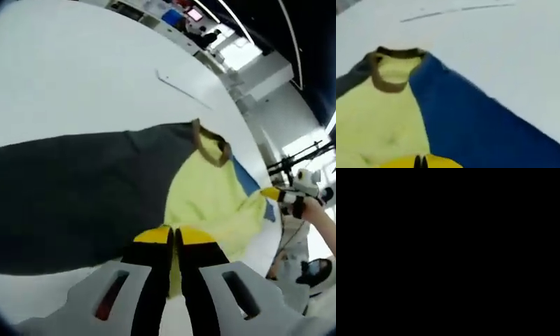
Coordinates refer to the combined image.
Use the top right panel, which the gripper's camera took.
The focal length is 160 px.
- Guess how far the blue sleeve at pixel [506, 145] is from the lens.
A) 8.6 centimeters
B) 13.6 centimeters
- B
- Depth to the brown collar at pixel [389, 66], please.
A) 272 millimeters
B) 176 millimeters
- A
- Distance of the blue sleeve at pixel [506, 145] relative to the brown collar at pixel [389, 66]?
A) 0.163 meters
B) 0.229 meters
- B
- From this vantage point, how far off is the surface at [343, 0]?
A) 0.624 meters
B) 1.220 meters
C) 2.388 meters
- C
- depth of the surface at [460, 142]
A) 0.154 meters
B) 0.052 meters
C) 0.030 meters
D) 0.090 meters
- A
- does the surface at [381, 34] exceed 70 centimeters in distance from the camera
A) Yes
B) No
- B
